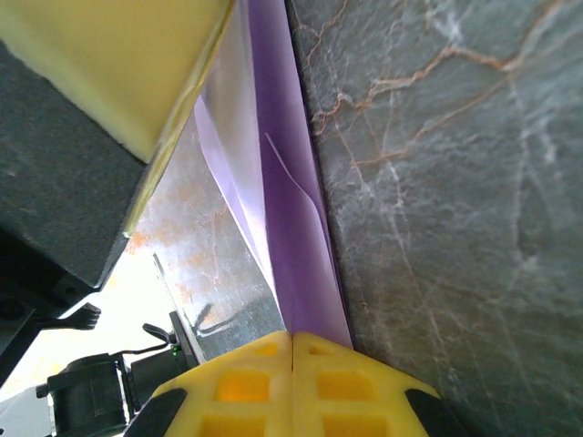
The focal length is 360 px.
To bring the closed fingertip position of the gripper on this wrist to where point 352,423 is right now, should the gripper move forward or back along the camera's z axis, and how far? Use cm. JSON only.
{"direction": "back", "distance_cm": 3.4}

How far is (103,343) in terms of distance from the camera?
67.2 cm

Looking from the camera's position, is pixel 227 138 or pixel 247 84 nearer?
pixel 247 84

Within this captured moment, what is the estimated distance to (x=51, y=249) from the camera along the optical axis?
0.070m

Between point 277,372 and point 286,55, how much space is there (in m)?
0.068

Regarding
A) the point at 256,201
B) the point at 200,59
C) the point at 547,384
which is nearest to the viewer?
the point at 547,384

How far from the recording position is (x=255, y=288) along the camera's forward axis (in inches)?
5.69

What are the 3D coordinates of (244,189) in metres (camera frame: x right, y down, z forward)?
(-0.016, -0.008, 0.115)

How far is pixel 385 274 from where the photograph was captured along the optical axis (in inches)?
2.67

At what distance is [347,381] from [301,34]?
73 mm

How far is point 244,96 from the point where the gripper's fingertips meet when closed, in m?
0.069

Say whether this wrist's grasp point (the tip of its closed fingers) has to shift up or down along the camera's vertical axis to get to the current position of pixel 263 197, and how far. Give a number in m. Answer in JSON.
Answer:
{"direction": "up", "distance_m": 0.040}

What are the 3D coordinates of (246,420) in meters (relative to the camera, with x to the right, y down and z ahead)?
(-0.008, 0.034, 0.059)

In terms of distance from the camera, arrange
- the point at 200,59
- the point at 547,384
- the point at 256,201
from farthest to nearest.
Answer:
the point at 256,201 → the point at 200,59 → the point at 547,384

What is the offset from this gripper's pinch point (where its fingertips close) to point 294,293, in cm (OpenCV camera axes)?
(-0.1, -1.4, 0.2)

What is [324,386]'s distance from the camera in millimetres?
72

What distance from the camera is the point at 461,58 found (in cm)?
4.5

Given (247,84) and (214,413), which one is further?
(247,84)

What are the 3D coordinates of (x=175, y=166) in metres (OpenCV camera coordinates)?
(-0.085, -0.035, 0.251)

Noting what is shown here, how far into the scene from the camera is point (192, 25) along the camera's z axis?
62 millimetres

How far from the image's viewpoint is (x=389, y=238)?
0.065m

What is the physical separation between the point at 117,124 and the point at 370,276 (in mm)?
54

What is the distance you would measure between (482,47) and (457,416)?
5.7 centimetres

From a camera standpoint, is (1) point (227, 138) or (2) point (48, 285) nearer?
(2) point (48, 285)

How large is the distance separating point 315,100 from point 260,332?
0.107m

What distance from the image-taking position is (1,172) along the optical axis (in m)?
0.061
